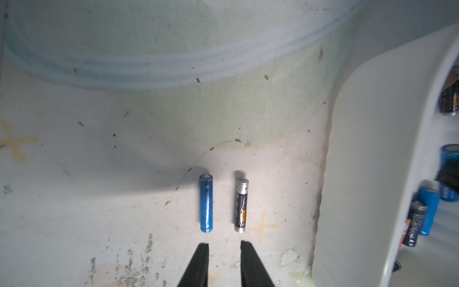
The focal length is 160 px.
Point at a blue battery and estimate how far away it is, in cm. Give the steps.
Position in the image: (206, 178)
Edge pixels: (206, 174), (206, 232)
Span in the image = 232 - 174 = 58 px
Actual span ≈ 4.5 cm
Depth = focal length × actual span / span in the image = 160 × 4.5 / 58 = 12.4 cm
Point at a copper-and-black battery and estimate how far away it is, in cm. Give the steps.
Position in the image: (243, 181)
Edge pixels: (238, 232), (242, 178)
Span in the image = √((242 - 238)² + (232 - 178)²) = 54 px
Actual span ≈ 4.4 cm
Depth = focal length × actual span / span in the image = 160 × 4.4 / 54 = 13.0 cm
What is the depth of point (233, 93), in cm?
11.6
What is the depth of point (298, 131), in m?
0.133
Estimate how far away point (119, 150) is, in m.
0.110
